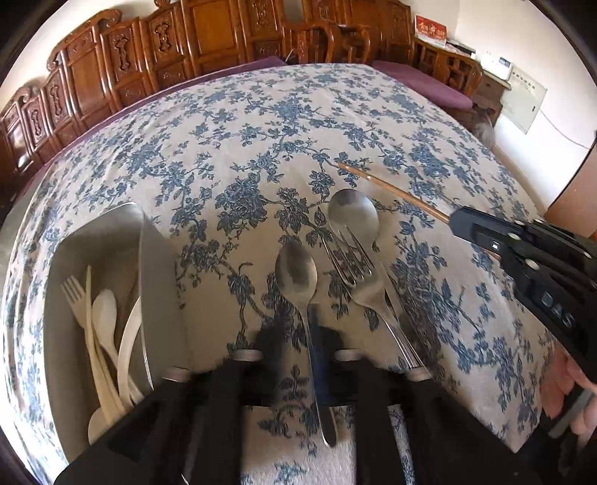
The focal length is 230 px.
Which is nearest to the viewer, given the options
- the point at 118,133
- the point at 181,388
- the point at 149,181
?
the point at 181,388

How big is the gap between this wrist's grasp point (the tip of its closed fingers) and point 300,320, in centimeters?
2.2

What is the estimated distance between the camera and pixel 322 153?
0.773ft

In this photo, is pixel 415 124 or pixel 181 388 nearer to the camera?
pixel 181 388

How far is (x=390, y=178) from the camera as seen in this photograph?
21.7 centimetres

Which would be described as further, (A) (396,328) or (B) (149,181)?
(B) (149,181)

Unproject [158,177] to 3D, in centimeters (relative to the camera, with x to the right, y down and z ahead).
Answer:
(-16.8, -9.3, 22.8)

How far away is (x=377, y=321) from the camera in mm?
148

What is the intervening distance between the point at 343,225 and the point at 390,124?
0.705 ft

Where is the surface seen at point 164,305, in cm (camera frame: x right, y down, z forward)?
(-8.6, 3.3, 12.7)

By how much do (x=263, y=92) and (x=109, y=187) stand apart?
0.300m

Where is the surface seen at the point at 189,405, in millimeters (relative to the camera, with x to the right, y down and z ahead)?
(-38, 53, 60)

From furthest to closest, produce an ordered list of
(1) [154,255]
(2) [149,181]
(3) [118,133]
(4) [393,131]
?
1. (3) [118,133]
2. (4) [393,131]
3. (2) [149,181]
4. (1) [154,255]

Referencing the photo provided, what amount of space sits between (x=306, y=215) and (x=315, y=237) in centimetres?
2.3

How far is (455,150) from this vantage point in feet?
0.845

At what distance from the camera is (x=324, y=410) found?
119 millimetres

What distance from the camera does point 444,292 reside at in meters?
0.156

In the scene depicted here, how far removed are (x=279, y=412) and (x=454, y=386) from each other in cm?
12.7

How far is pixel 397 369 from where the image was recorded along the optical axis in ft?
0.429

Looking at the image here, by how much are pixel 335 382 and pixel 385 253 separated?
12.4 centimetres

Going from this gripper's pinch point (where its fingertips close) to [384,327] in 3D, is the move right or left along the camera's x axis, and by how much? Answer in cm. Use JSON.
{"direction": "right", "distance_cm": 6.0}

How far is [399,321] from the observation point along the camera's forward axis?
0.147 metres

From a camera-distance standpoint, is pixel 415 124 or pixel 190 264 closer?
pixel 190 264

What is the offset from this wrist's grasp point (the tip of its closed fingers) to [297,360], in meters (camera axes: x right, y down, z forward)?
(0.000, 0.034, 0.006)

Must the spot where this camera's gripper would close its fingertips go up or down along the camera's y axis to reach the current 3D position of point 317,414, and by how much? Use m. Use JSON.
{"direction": "down", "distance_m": 0.066}

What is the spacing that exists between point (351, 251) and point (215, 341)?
4.75 inches

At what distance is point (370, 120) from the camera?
279 mm
